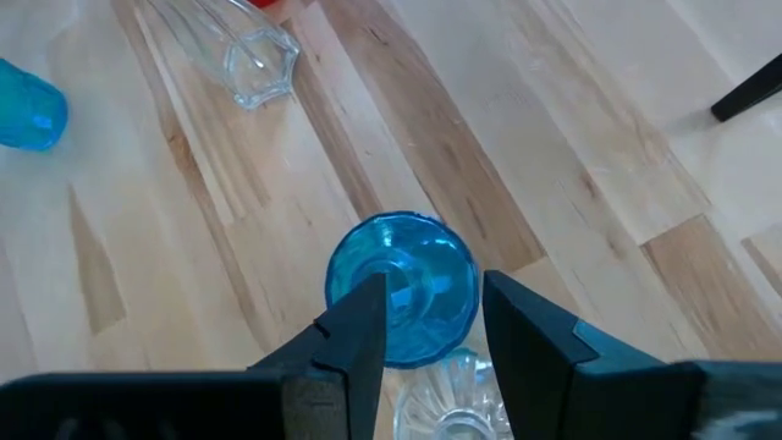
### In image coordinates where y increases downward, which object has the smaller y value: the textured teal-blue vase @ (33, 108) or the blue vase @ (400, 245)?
The textured teal-blue vase.

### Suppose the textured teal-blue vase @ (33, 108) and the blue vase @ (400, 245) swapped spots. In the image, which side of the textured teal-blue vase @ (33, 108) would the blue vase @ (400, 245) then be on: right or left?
Left.

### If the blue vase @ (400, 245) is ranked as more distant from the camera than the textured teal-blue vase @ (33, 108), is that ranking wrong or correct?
Wrong.

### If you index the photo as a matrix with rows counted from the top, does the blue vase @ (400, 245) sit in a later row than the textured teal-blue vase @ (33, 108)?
Yes.

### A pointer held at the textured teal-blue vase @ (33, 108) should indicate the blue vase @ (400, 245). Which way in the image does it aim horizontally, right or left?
Right.

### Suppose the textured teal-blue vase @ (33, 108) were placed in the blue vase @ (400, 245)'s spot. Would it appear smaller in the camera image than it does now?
No.

